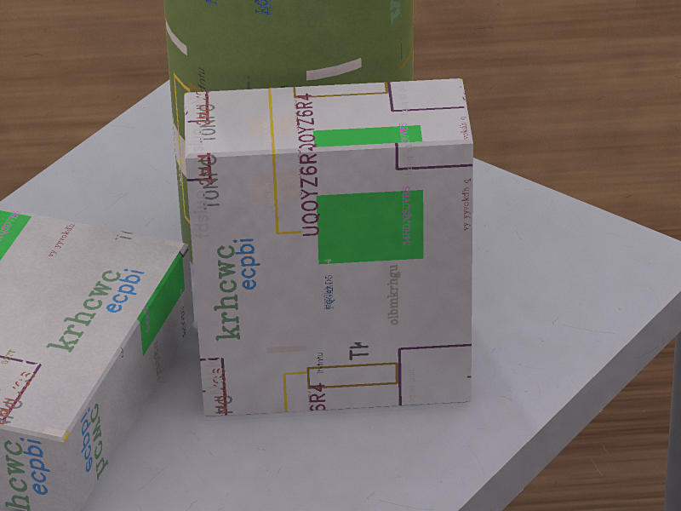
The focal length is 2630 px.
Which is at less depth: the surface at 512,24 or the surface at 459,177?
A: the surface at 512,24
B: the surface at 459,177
B
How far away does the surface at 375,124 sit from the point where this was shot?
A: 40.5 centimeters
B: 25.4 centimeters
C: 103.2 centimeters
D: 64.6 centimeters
D
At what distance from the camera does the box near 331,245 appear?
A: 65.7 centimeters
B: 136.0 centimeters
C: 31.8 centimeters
A
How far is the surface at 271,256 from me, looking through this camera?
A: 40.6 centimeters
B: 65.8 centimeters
B
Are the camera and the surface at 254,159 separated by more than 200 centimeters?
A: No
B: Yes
A
